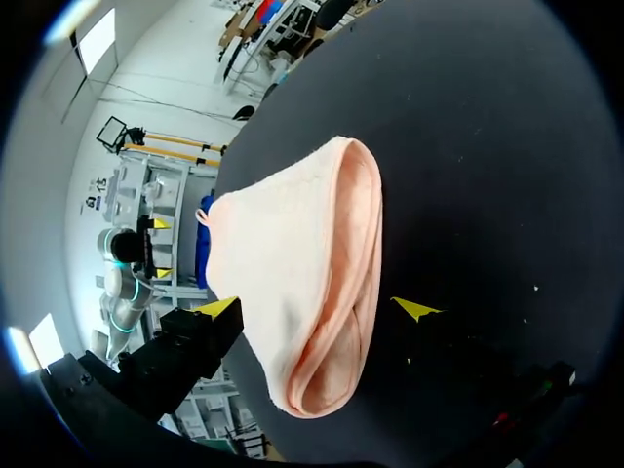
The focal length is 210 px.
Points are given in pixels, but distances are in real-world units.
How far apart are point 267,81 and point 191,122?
3.460 ft

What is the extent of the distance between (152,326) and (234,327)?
7.057 feet

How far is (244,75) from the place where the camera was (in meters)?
1.828

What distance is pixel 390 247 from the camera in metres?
0.116

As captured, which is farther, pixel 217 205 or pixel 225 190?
pixel 225 190

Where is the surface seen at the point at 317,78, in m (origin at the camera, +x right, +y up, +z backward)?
(0.001, 0.192, -0.206)

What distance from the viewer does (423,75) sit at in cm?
9.5

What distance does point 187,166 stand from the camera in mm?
1577

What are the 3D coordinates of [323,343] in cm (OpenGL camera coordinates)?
(0.4, -6.5, -10.7)

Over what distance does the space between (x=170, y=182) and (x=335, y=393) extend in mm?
1950

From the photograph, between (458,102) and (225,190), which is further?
(225,190)

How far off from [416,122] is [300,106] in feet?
0.580

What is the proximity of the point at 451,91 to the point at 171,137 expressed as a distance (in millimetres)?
2338

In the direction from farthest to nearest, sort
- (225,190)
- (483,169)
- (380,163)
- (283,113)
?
(225,190) → (283,113) → (380,163) → (483,169)

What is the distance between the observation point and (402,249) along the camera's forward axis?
10.9 centimetres

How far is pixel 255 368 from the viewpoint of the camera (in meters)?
0.275

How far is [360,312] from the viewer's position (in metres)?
0.115

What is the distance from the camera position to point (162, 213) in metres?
1.434

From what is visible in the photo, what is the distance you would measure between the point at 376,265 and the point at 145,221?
0.497m

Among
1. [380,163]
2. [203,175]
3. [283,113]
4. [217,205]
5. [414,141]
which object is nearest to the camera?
[414,141]

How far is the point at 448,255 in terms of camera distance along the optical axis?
0.086 metres

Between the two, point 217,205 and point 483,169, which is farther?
point 217,205

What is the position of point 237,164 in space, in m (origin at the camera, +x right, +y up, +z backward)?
(-0.192, 0.163, -0.453)
